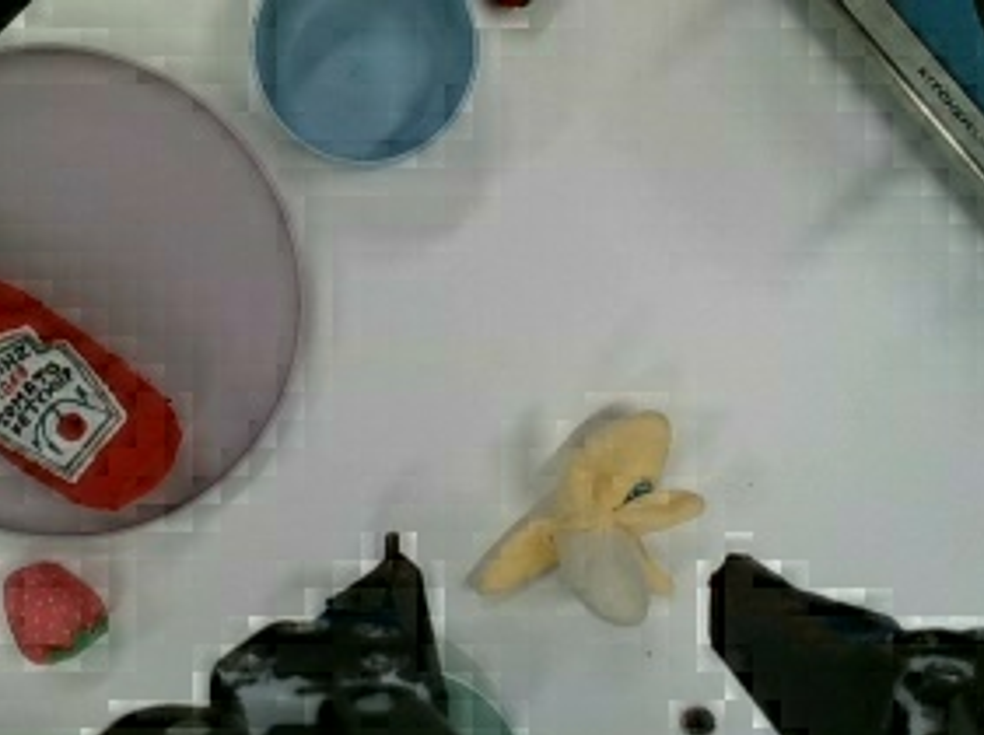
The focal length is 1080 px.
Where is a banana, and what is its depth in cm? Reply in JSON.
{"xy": [597, 512], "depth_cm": 56.5}
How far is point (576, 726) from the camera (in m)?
0.576
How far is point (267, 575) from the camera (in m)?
0.572
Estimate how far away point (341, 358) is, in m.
0.580
